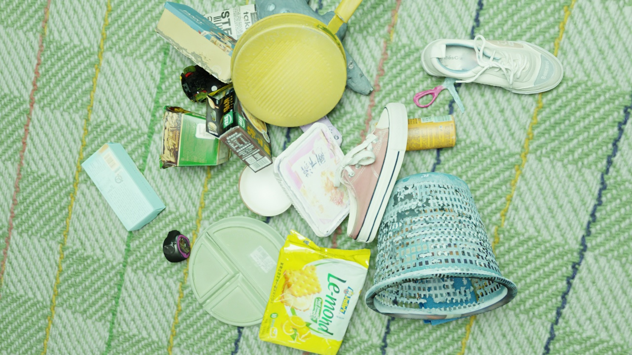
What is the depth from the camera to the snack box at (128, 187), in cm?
92.8
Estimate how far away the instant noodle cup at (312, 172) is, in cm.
81.4
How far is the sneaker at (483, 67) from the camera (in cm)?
76.1
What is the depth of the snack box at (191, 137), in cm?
86.1
